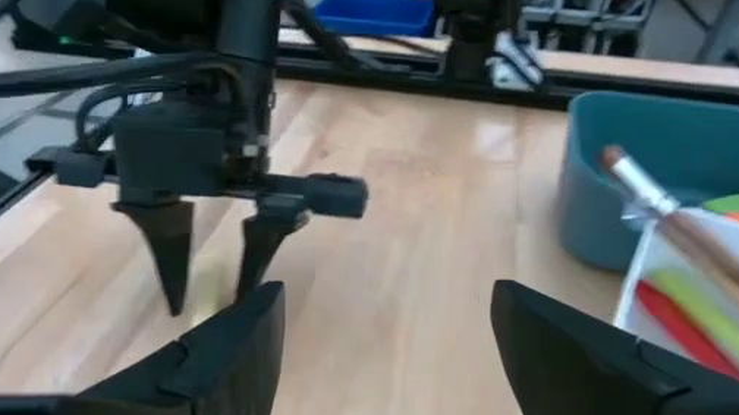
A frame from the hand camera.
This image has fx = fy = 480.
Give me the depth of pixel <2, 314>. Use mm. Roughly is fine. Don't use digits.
Two hundred ninety-eight millimetres.
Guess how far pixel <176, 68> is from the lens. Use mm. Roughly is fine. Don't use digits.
Two hundred twenty-nine millimetres.
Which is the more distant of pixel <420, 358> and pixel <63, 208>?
Pixel <63, 208>.
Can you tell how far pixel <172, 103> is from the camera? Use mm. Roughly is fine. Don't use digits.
Two hundred thirty-eight millimetres.
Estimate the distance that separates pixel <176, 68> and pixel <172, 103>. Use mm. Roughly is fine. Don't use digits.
Nineteen millimetres.
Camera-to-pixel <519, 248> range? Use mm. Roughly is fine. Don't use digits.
Three hundred sixty-five millimetres.
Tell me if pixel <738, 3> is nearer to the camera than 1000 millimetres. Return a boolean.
False
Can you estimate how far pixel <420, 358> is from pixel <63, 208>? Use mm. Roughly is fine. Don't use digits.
Three hundred seventeen millimetres.
